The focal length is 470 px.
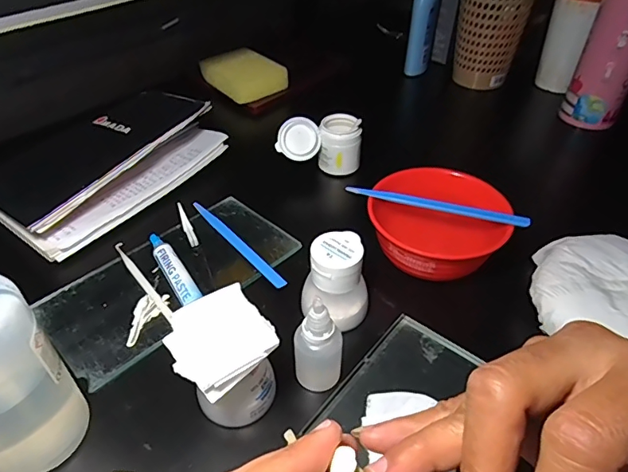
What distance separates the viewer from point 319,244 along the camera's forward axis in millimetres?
335

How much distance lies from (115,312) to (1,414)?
0.410 feet

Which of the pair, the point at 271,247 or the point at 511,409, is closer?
the point at 511,409

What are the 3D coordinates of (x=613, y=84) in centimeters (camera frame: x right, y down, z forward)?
(33.0, -16.7, 53.3)

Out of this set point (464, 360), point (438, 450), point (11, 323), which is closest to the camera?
point (438, 450)

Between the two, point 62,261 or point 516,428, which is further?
point 62,261

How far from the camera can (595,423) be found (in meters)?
0.14

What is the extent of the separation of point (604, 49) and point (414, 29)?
0.23 meters

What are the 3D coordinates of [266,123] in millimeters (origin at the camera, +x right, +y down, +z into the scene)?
(-61, -143, 601)

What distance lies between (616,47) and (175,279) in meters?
0.51

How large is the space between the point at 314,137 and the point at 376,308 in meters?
0.20

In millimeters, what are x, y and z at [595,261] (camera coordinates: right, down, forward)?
(207, 18, 355)

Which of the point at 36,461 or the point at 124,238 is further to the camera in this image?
the point at 124,238

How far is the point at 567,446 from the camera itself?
0.14m

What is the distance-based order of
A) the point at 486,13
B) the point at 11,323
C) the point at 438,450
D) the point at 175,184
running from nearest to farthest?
the point at 438,450
the point at 11,323
the point at 175,184
the point at 486,13

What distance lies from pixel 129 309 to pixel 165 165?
18.3 centimetres

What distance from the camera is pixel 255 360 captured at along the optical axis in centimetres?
25.7

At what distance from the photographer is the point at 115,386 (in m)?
0.32

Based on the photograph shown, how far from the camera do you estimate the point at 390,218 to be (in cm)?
40.8

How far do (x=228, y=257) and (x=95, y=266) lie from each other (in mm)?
111

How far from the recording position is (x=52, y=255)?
0.40 m

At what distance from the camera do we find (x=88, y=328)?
0.35 meters

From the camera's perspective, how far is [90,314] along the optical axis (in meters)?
0.36
